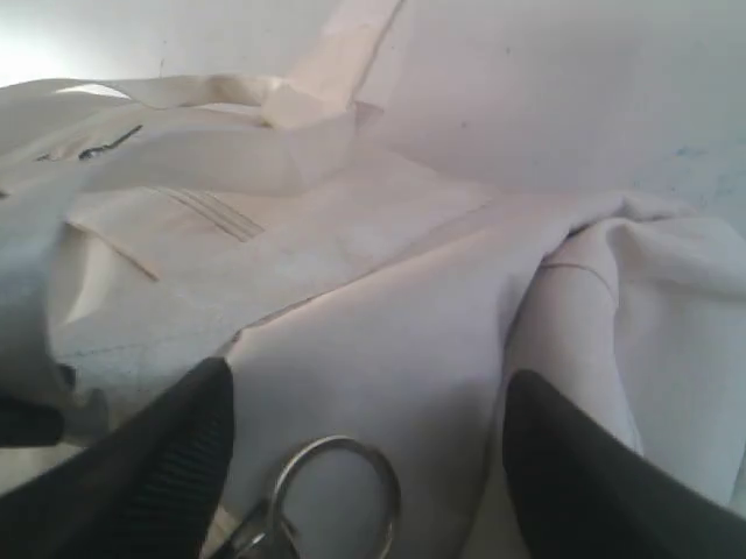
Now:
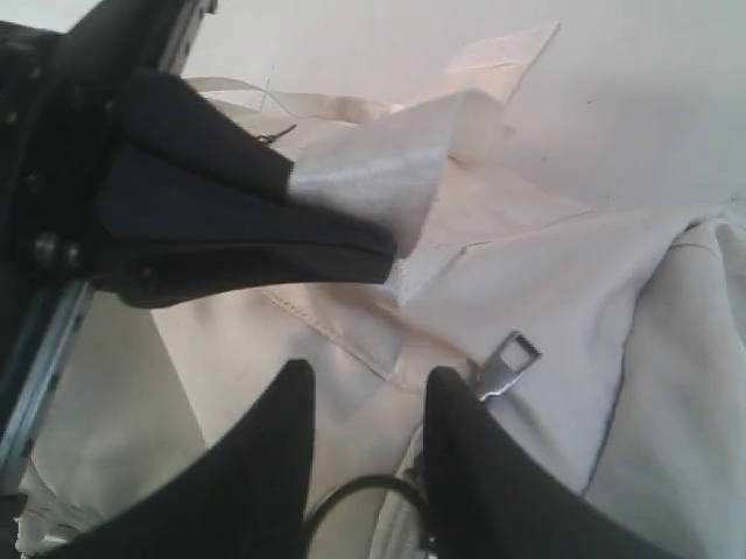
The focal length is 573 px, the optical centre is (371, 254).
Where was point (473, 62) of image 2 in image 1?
[366, 15]
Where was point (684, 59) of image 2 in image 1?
out of view
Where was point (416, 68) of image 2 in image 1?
[306, 28]
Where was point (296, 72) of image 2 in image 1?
[182, 47]
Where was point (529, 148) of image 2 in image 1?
[438, 114]
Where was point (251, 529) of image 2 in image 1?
on the gripper
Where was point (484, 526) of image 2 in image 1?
on the gripper
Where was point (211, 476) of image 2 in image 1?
on the gripper
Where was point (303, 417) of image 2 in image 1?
on the gripper
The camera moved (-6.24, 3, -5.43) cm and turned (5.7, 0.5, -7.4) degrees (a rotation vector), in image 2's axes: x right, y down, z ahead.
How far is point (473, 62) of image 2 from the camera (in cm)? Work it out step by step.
Match in image 1: (366, 15)
Lens distortion: small
With the camera's turn undone = (366, 15) rotated by (-5.7, -0.5, 7.4) degrees = (387, 80)
Shift in x = 387 - 473 = -86 px
Pixels from centre = 387 - 371 = 16 px
Depth = (focal length · move right - pixels from centre · move ahead) / shift = (573 · (-6.24) - 16 · (-5.43)) / (-86) = (-3575.52 - (-86.88)) / (-86) = -3488.64 / (-86) = 40.6 cm
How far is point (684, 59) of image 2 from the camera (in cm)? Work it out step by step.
Match in image 1: out of view, so can't triangulate
Depth ≈ 34.1 cm
